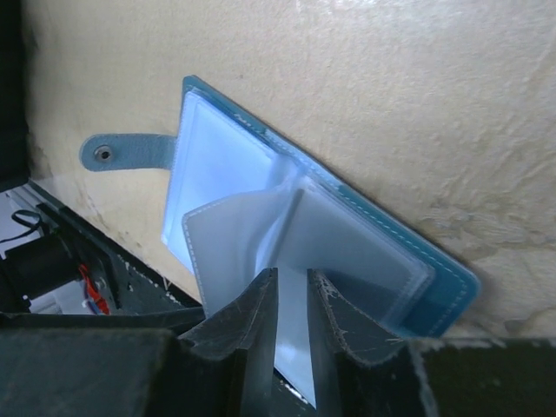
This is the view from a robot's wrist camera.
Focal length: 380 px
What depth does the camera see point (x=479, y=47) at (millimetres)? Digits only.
96
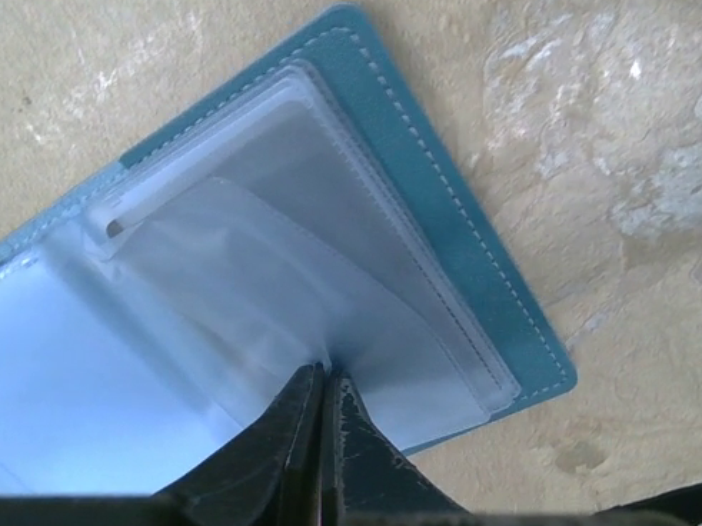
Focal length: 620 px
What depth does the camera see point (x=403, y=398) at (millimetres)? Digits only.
156
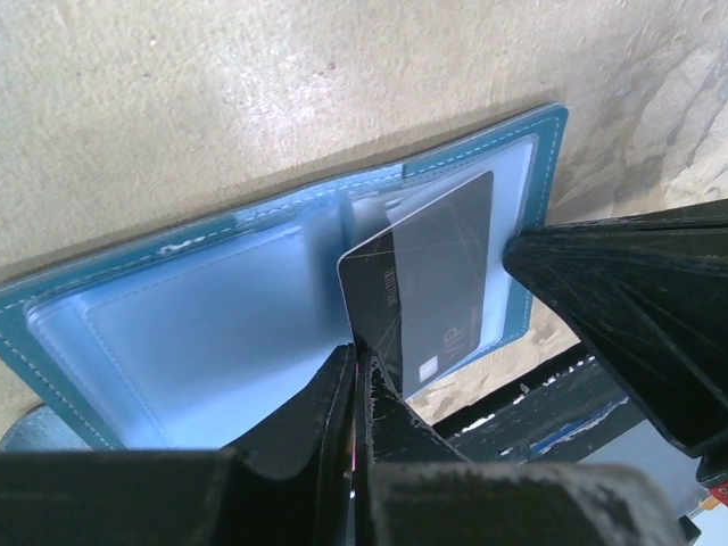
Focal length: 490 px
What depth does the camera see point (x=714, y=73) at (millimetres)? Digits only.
168
